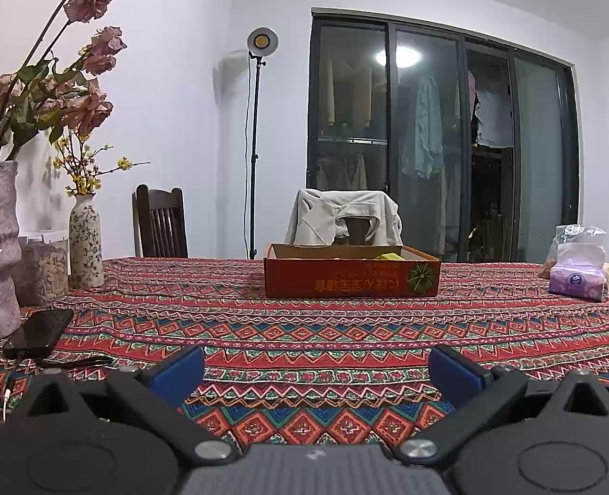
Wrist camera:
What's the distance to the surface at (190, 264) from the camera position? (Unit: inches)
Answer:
35.8 inches
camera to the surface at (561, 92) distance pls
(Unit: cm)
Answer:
225.0 centimeters
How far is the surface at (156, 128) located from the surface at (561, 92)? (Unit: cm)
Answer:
311.7 centimeters
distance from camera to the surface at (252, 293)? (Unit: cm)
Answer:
64.8 centimeters
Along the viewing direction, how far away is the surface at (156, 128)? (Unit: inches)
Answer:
48.6 inches
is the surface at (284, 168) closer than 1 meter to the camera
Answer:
No
